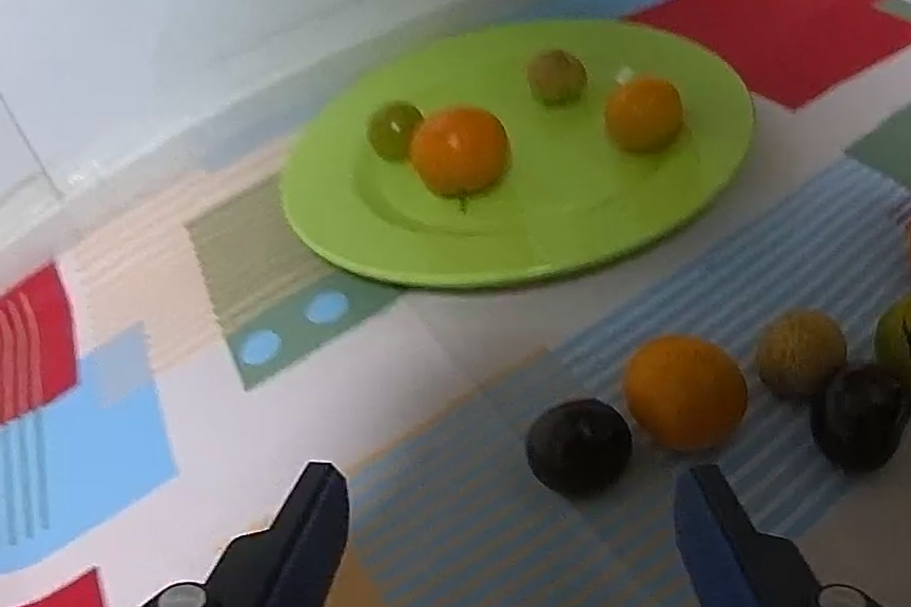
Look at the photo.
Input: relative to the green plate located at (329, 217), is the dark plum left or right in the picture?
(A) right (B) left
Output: A
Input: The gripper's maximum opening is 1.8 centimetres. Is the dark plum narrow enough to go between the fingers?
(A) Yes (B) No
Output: B
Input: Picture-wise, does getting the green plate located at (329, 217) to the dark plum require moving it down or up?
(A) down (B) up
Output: A
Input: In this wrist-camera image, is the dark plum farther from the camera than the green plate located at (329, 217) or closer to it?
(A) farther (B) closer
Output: B
